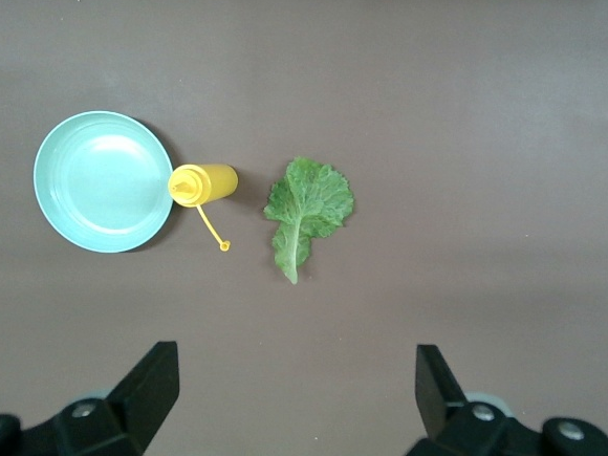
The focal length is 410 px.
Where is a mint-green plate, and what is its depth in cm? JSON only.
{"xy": [102, 168], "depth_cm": 57.8}
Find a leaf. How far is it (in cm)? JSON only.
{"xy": [311, 199], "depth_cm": 57.0}
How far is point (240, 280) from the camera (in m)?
0.60
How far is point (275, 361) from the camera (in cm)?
61.8
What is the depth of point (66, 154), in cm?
57.2
